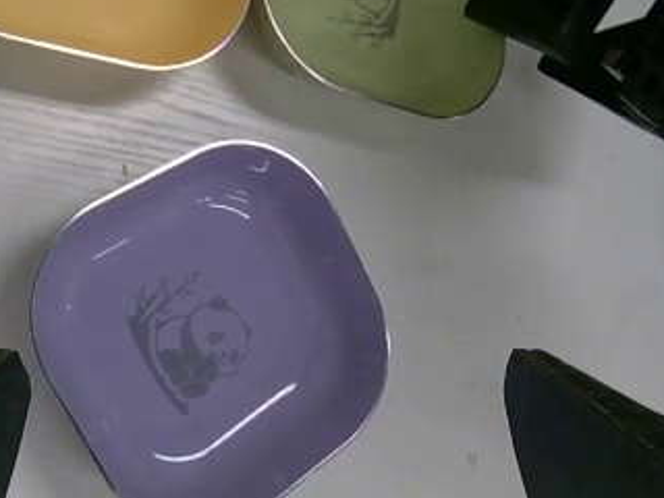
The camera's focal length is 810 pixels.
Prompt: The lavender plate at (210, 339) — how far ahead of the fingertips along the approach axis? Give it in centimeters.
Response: 12.1

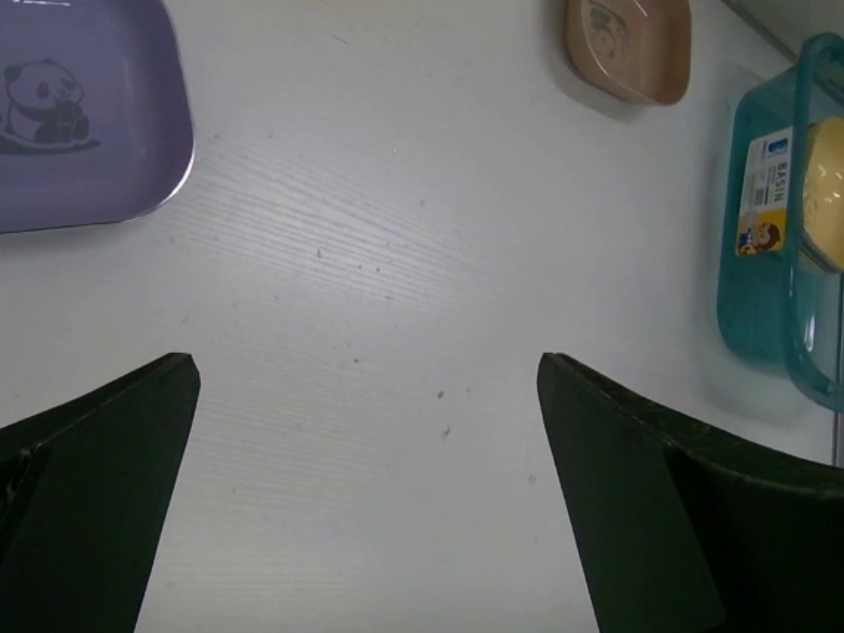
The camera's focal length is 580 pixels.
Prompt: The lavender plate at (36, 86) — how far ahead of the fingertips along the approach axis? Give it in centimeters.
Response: 18.7

